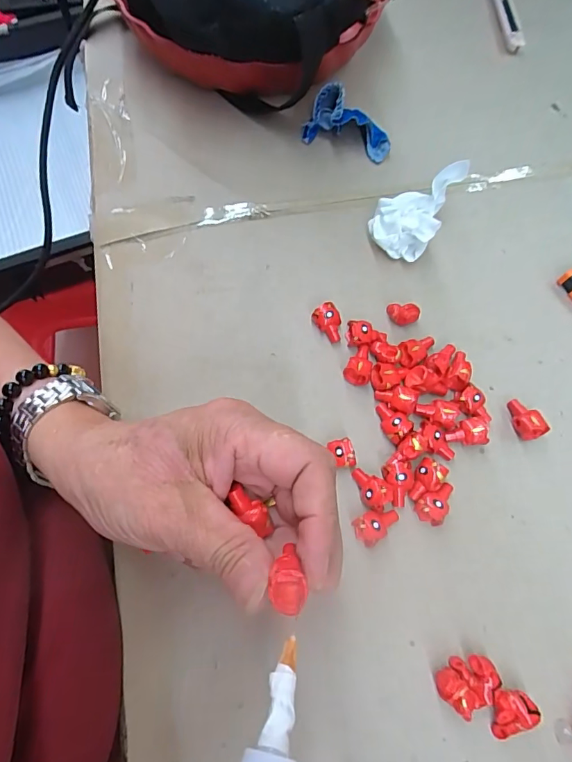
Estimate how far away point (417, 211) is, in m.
0.30
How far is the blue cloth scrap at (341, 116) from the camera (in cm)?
35.4
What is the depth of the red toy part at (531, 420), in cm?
27.5
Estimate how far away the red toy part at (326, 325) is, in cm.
29.2
